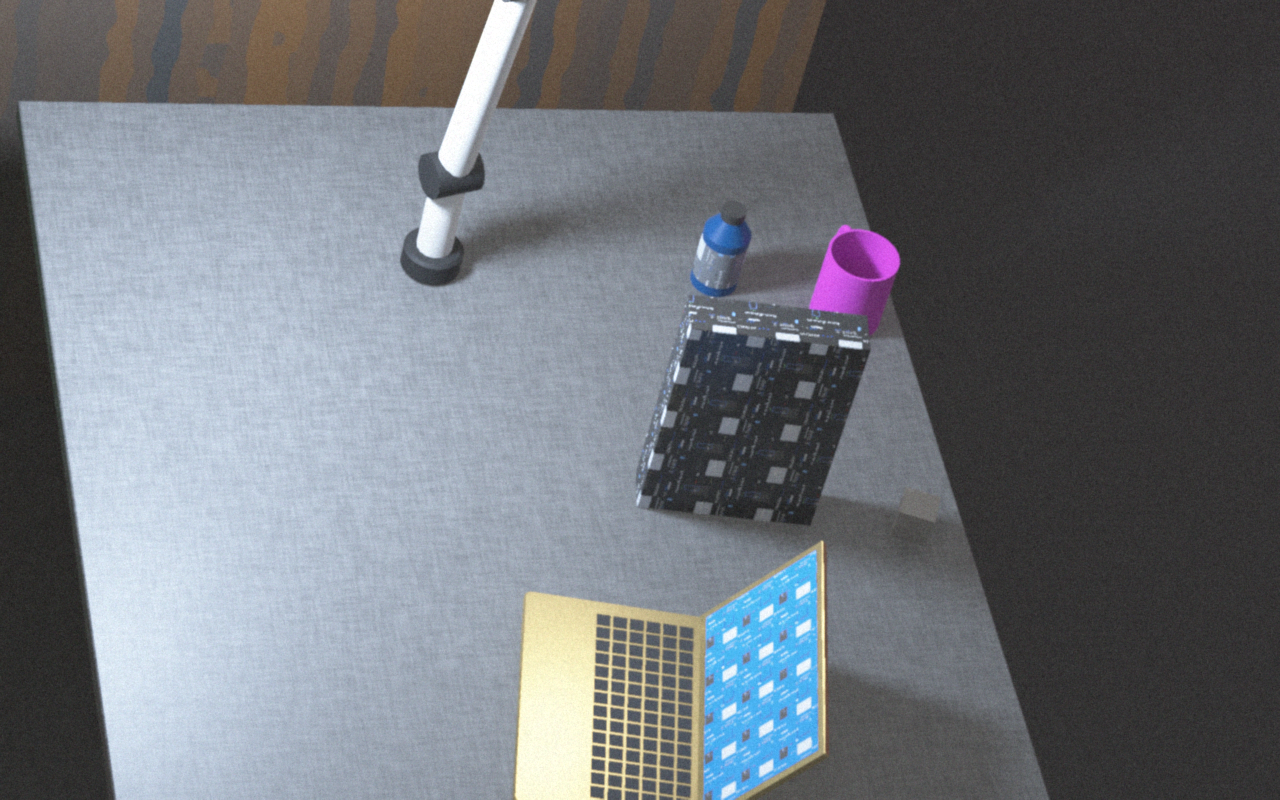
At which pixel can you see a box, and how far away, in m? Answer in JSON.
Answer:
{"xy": [751, 410], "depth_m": 4.883}

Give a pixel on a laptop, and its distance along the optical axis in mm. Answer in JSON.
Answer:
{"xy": [675, 693], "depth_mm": 4796}

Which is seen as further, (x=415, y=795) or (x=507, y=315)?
(x=507, y=315)

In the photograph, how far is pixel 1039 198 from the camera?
6554 millimetres

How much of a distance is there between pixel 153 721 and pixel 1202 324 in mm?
2298

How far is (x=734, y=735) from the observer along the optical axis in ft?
15.46

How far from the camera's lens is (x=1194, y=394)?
6326mm

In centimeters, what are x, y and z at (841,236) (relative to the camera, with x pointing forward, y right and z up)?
(523.5, 24.4, 19.8)

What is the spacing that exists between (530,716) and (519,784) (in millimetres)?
97

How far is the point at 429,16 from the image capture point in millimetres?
5488

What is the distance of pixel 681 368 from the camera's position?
4.83 meters

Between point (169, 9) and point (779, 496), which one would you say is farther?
point (169, 9)

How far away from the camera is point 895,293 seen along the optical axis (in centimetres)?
634.6

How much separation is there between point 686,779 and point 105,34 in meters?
1.32

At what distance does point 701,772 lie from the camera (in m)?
4.72

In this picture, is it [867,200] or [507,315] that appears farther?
[867,200]

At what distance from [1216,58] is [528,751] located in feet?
8.46

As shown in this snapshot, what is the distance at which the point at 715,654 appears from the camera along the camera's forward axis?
4.82 meters

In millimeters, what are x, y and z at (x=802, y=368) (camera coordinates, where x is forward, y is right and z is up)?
(4836, 182, 35)
